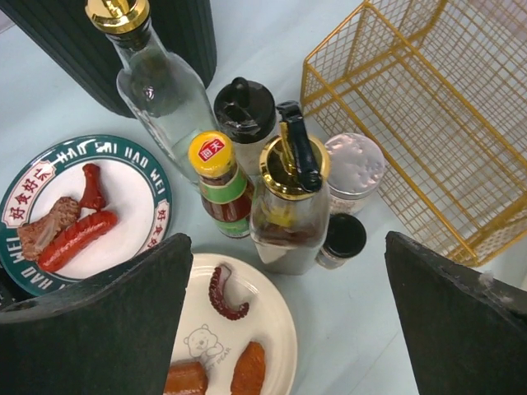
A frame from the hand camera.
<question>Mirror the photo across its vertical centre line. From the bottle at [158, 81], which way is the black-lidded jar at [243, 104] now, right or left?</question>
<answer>left</answer>
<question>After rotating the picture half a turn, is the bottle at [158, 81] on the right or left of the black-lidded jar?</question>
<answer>right</answer>
